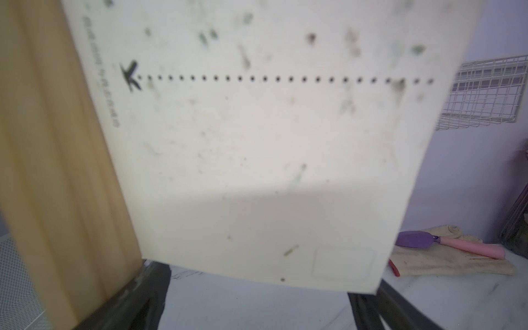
- What three-part shift, in the hand's frame, reaches the wooden post? In inches, please.
- 2.5 inches left, 2.4 inches up and 0.3 inches back, relative to the hand.
